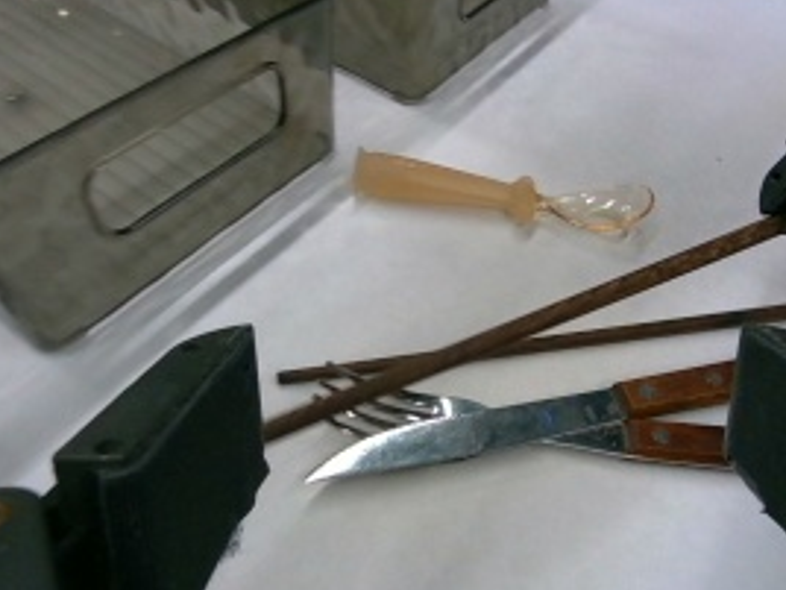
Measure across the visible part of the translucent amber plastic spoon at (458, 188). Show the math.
True size: about 12.4 cm
Edges: (357, 176), (648, 213)
Apparent size = sqrt((648 - 357)^2 + (213 - 176)^2) = 293 px
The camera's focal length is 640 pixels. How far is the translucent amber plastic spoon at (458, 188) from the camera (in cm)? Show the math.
Distance = focal length * true size / apparent size = 640 * 12.4 / 293 = 27.1 cm
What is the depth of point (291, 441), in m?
0.208
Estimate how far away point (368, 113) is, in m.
0.313
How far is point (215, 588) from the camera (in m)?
0.179
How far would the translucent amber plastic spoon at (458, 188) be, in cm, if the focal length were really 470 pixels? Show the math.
Distance = focal length * true size / apparent size = 470 * 12.4 / 293 = 19.9 cm
